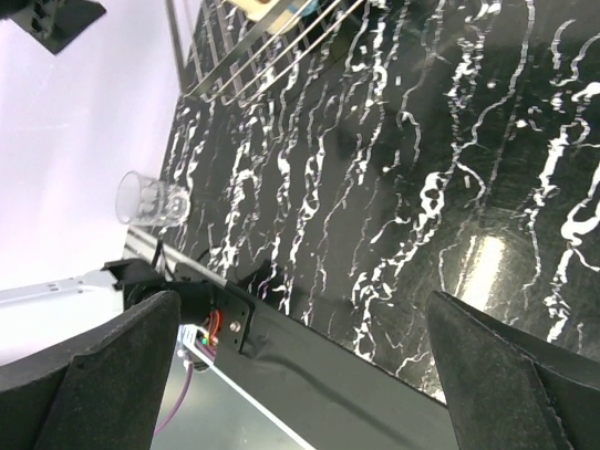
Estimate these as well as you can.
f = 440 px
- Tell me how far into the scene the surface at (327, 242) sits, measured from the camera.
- The camera is 19.8 in from the surface at (327, 242).
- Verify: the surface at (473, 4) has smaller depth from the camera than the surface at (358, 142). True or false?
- true
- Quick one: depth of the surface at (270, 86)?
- About 24.0 in.
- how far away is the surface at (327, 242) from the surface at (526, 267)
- Around 8.5 in.
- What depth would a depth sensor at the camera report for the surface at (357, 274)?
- Approximately 18.4 in.
